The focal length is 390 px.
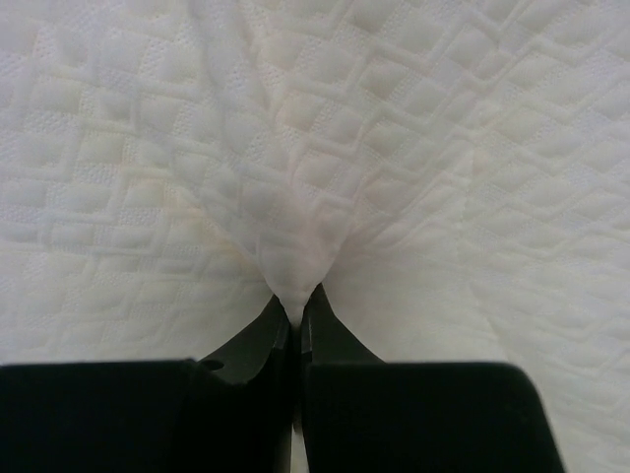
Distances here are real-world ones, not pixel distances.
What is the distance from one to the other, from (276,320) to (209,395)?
0.211 ft

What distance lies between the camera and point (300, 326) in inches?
3.96

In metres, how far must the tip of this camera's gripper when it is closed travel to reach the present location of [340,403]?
0.117

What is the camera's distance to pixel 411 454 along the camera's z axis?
0.096 feet

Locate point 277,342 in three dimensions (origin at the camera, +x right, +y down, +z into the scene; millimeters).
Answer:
(-9, 23, 88)

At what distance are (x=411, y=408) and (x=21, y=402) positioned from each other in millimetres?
32

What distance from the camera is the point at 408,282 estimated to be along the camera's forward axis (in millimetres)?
169

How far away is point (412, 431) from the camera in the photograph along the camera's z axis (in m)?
0.030

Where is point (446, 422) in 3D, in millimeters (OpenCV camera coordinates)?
(11, 15, 32)

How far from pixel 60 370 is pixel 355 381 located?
0.086 feet

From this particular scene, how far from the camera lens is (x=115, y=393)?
3.2cm

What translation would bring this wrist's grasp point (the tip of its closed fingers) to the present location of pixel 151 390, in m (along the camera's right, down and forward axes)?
(-0.009, -0.007, -0.117)

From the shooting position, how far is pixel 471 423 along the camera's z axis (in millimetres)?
32

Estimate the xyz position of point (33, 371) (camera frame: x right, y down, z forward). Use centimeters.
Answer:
(-2.5, 1.2, 3.4)

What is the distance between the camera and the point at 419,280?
170 millimetres

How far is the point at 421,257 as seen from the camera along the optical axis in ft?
0.556

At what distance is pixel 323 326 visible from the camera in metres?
0.096
